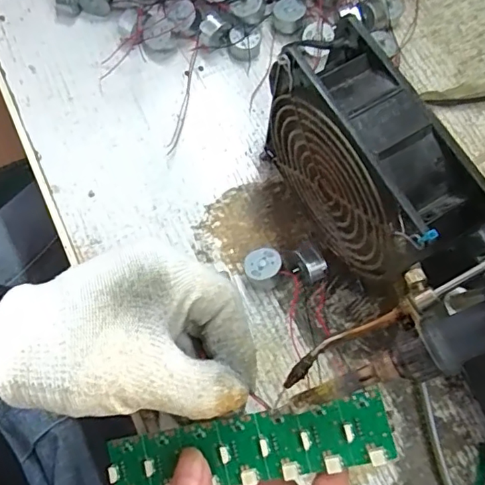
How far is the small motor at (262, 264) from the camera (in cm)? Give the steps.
Edge pixels: (243, 264), (282, 264)
Actual size ≈ 2.5 cm
Apparent size = 282 - 243 = 39 px
Focal length ≈ 510 px
Distance from the camera = focal length · actual size / apparent size = 510 · 2.5 / 39 = 32.7 cm
